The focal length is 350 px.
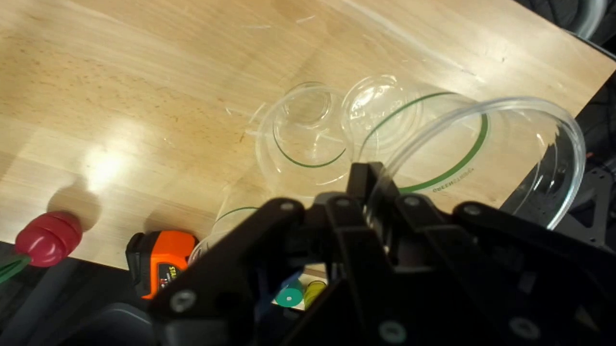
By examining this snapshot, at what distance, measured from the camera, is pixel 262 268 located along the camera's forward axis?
0.101 metres

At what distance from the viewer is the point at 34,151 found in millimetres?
355

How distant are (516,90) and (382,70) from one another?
5.45 inches

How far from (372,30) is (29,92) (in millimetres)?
323

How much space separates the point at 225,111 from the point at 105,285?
856 mm

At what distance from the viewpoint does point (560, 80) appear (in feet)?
1.148

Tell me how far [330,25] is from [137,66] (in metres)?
0.180

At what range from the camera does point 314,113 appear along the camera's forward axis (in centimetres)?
35.1

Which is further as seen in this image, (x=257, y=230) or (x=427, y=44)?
(x=427, y=44)

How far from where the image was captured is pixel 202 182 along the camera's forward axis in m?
0.380

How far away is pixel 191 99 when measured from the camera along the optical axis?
0.339 metres

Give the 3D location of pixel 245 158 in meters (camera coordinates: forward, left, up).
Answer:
(0.370, 0.066, 0.017)

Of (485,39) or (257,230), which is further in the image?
(485,39)

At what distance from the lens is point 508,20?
325 mm

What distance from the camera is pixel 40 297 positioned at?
2.921 ft

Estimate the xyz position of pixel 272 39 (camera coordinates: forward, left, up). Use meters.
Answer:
(0.320, 0.033, 0.123)

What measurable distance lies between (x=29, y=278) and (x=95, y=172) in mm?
1303

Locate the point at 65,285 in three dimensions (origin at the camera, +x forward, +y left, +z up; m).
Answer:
(0.927, 0.639, -0.291)

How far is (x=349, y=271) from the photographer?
84mm

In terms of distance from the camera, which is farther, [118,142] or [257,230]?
[118,142]

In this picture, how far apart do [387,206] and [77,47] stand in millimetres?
323
